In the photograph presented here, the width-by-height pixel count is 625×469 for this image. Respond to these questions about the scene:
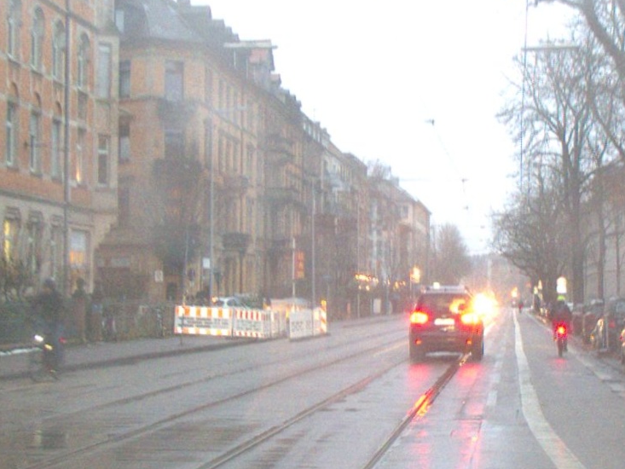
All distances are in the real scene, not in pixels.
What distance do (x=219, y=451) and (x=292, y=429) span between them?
275cm

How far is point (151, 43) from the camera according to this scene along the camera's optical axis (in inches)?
3141

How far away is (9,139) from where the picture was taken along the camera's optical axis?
5116 cm

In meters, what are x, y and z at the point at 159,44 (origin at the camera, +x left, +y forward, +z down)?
(8.75, 79.91, -10.39)

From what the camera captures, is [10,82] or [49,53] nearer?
[10,82]

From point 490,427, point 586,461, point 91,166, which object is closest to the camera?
point 586,461

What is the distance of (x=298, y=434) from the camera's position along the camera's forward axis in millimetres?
50537

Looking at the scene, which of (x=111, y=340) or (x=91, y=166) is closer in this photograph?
(x=111, y=340)

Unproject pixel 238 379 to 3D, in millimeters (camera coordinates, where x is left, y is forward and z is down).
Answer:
(2718, 50653, 5070)

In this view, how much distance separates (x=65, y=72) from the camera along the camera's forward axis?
57.2 metres

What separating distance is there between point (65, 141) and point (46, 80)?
3264mm

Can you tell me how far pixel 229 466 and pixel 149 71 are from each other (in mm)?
35130

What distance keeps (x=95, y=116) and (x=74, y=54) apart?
3731mm

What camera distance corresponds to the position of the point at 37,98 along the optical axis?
5426 centimetres

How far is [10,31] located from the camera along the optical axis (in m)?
51.1

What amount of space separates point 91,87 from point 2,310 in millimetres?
23912

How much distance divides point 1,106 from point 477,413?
35.3 metres

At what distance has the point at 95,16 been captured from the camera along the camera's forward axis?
200 ft

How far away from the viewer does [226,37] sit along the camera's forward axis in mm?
50557

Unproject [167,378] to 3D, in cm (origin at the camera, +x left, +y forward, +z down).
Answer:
(529, 5053, 502)

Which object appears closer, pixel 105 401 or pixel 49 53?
pixel 105 401

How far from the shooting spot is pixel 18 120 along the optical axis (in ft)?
171

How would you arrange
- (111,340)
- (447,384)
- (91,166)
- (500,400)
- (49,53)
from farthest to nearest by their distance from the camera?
(91,166), (49,53), (111,340), (447,384), (500,400)
